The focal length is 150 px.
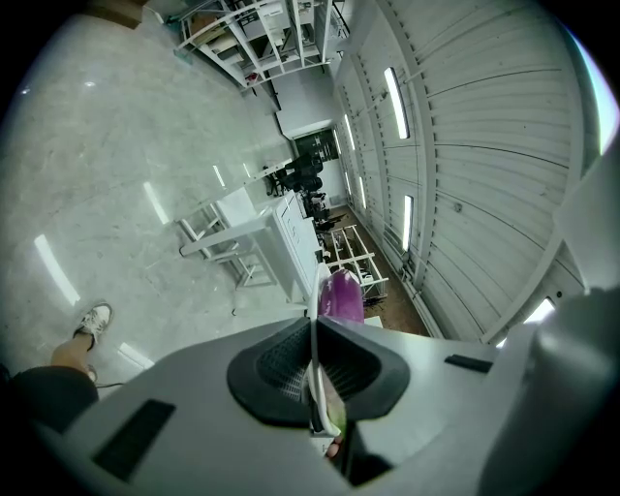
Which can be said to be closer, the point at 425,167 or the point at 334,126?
the point at 425,167

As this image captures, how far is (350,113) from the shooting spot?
12.473ft

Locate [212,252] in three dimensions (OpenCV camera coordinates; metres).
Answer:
(-0.840, 0.041, 1.121)

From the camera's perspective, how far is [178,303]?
2.295ft

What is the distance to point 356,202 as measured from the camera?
5354mm

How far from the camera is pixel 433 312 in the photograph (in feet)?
8.339

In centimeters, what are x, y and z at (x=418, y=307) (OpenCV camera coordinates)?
(230.5, 128.0, 256.9)

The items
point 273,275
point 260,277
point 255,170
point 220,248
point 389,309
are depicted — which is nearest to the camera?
point 273,275

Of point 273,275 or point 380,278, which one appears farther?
point 380,278

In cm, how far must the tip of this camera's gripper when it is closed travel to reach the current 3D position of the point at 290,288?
93.6

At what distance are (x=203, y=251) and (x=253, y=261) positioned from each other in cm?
75.7

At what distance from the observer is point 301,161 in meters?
2.338

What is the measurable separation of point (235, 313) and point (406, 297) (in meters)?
3.608

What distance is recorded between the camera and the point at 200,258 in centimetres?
96.8

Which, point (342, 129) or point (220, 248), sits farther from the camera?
point (342, 129)

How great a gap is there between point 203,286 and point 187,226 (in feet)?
1.491

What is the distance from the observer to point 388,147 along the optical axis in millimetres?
2854

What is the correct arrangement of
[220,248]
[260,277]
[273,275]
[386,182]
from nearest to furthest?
1. [273,275]
2. [220,248]
3. [260,277]
4. [386,182]

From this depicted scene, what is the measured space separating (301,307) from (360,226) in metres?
4.942

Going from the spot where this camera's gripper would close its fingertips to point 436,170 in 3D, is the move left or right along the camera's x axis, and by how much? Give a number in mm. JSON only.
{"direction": "right", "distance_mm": 1947}

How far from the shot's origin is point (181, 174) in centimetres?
88.3

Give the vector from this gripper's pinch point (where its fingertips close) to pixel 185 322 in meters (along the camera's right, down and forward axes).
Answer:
(-0.803, 0.422, 0.593)

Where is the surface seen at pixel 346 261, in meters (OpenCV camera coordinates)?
(0.950, 0.360, 3.808)

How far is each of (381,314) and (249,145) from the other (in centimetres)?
437.5

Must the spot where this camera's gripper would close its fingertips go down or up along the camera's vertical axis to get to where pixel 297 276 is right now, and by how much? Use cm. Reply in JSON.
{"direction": "down", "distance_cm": 11.7}

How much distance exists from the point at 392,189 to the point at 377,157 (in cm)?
93.5

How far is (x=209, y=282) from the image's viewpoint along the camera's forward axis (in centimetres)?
100.1
